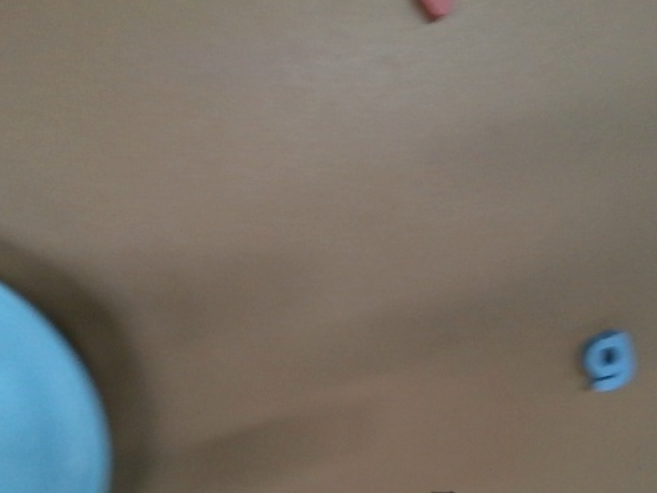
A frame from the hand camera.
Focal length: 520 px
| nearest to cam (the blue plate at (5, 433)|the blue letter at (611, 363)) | blue plate |
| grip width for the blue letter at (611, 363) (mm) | 32 |
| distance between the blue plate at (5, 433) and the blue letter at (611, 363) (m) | 0.33 |
